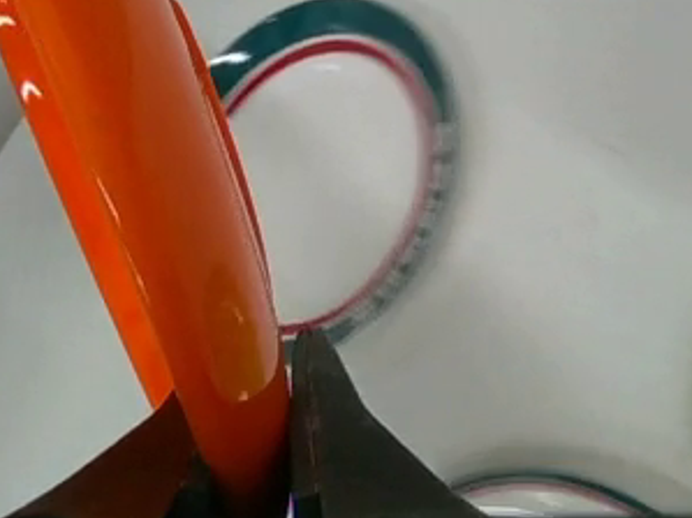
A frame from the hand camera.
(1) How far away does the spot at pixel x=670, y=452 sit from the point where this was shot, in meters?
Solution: About 0.335 m
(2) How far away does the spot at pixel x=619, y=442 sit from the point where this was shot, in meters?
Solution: About 0.346 m
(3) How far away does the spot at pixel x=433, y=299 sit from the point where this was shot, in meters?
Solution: About 0.409 m
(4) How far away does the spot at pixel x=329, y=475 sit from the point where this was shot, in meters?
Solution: About 0.087 m
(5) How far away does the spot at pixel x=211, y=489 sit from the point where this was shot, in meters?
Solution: About 0.087 m
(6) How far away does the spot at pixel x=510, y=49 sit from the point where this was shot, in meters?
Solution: About 0.421 m
